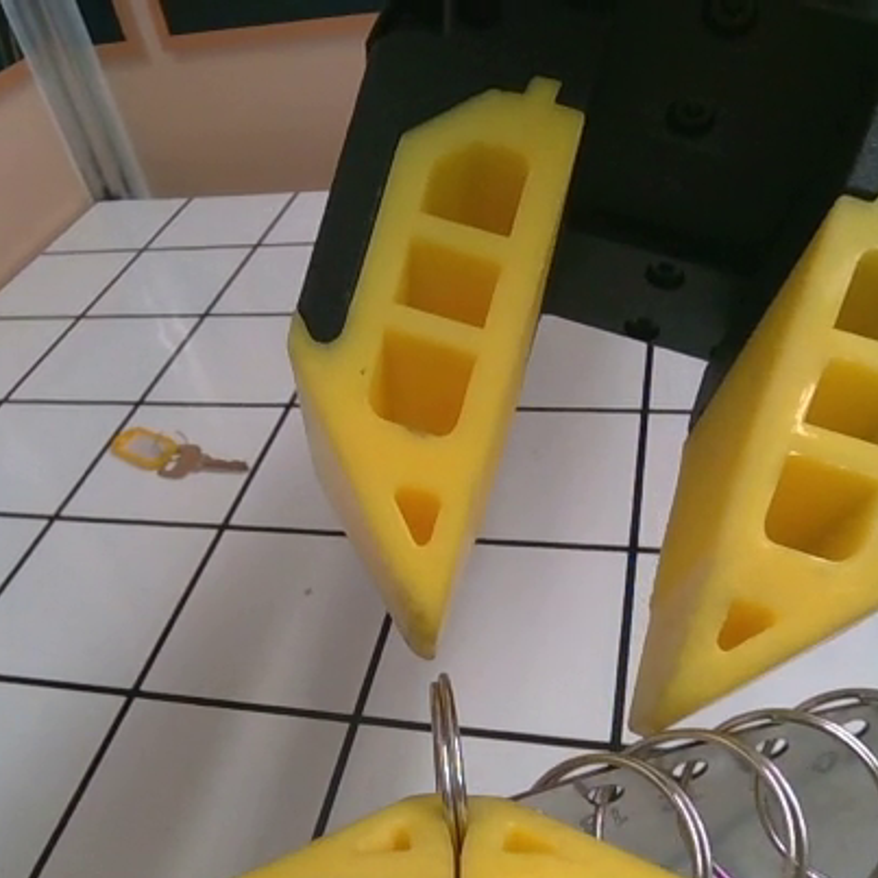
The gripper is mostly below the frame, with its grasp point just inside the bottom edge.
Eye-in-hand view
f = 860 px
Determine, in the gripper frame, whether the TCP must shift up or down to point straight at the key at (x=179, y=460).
down

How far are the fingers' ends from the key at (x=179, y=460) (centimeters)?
41.3 centimeters

